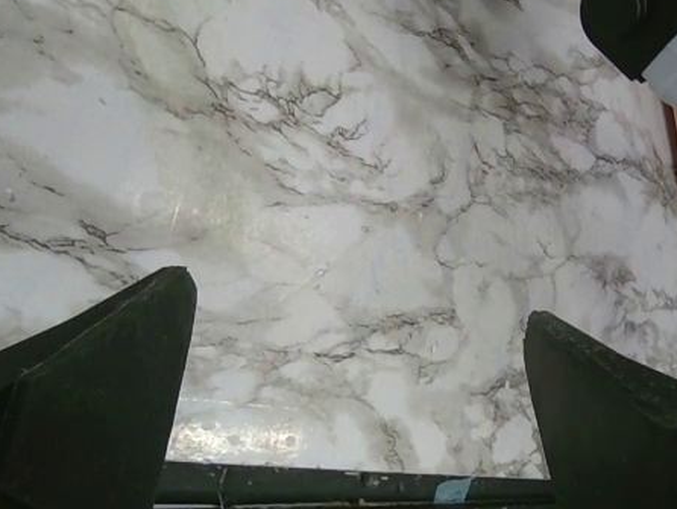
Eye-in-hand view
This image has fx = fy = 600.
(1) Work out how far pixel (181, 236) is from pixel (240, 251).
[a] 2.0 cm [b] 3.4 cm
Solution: b
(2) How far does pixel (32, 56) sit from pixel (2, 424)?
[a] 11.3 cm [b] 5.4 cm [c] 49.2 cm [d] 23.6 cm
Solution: d
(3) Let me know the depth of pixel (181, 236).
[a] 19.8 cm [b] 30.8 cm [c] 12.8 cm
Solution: b
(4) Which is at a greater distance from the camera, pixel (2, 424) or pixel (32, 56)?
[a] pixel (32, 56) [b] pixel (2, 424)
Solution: a
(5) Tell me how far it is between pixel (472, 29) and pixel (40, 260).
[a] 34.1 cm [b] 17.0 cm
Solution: a
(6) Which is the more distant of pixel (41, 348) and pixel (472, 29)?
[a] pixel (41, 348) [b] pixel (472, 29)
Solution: b
